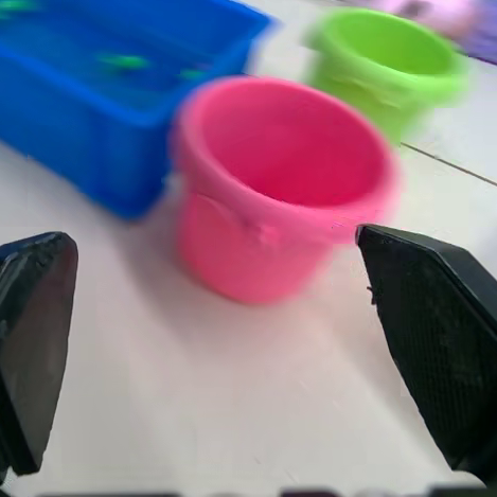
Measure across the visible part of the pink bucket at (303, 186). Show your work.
True size ≈ 10.3 cm
Edges: (185, 194), (395, 180)
Apparent size = sqrt((395 - 185)^2 + (194 - 180)^2) = 210 px
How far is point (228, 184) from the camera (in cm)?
18.3
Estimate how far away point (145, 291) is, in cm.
24.3
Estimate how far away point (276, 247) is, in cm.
19.9
